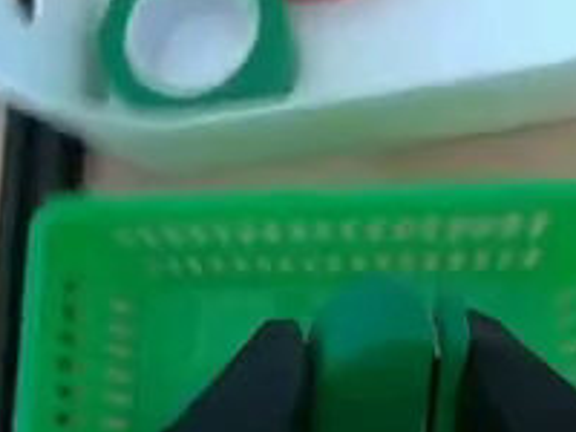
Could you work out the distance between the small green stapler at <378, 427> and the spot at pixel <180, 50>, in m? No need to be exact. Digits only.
0.21
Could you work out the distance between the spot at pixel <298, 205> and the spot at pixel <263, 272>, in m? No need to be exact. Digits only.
0.04
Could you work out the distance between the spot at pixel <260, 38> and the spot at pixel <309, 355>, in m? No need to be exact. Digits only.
0.20
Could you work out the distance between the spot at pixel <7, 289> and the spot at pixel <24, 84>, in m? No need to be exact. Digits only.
0.08
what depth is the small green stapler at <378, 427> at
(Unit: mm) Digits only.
87
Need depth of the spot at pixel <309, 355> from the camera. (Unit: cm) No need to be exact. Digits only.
9
